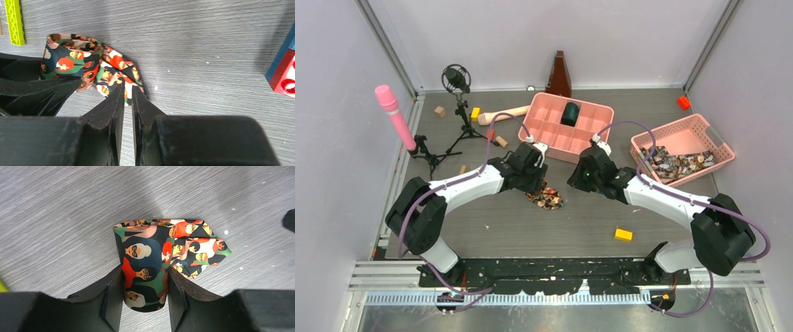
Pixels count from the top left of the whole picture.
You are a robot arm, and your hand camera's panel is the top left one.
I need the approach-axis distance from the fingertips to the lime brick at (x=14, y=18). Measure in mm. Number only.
199

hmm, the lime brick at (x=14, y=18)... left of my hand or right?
left

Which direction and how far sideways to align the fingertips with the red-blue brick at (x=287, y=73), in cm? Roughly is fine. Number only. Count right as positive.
12

